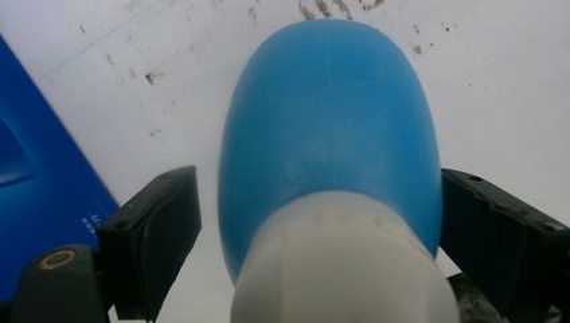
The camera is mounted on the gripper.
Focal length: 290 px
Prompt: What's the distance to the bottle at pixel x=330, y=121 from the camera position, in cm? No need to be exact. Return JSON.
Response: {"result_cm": 7}

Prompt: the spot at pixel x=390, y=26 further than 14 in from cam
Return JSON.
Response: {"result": false}

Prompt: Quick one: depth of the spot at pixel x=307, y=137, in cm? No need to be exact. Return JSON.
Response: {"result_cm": 7}

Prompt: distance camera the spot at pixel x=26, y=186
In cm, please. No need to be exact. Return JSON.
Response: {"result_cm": 18}

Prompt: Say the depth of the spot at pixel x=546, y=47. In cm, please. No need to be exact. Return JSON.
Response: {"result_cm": 20}

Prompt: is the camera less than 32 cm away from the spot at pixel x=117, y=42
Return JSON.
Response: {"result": true}

